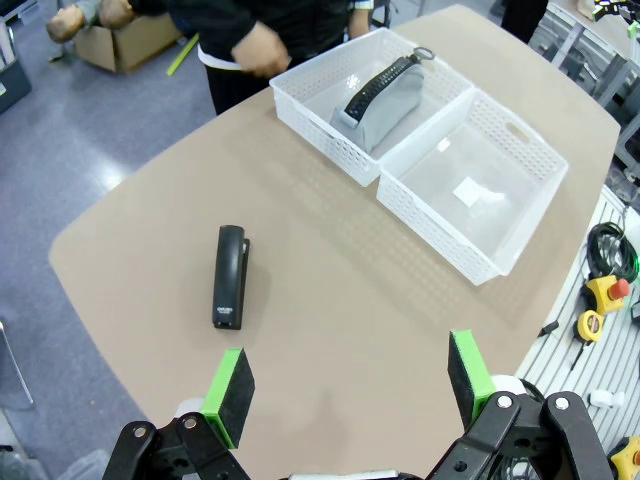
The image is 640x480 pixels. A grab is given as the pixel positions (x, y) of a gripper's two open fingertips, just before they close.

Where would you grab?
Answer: [[210, 278], [252, 282]]

